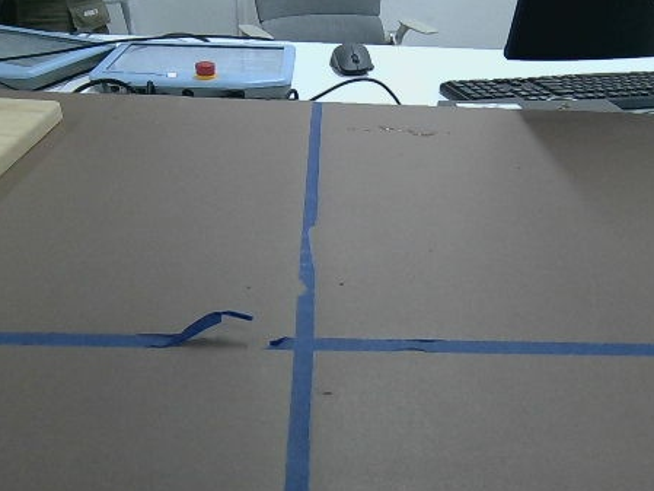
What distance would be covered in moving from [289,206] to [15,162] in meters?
0.221

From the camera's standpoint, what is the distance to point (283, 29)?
2068 millimetres

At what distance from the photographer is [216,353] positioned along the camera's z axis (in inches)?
13.53

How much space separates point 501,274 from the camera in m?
0.419

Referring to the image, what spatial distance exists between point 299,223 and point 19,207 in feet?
0.635

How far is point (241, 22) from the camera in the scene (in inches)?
99.37

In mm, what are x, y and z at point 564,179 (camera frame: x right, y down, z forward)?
(196, -54, 550)

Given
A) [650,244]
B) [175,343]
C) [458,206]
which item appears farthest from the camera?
[458,206]

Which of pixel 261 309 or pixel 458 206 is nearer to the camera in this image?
pixel 261 309

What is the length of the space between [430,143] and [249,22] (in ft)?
6.845

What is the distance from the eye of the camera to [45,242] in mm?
433

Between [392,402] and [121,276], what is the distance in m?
0.184

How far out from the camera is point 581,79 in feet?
3.659

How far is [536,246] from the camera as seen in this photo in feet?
1.478

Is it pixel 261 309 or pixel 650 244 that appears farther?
pixel 650 244

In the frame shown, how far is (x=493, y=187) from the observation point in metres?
0.533

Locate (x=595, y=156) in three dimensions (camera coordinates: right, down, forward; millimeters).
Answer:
(240, -80, 598)

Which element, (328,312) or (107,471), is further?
(328,312)

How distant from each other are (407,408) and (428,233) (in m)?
0.174

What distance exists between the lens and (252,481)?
273 mm

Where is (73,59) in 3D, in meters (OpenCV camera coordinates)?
(-0.394, -0.290, 1.061)

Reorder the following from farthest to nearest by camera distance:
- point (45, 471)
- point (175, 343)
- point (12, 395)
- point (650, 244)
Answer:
point (650, 244), point (175, 343), point (12, 395), point (45, 471)

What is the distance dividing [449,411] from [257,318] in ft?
0.388
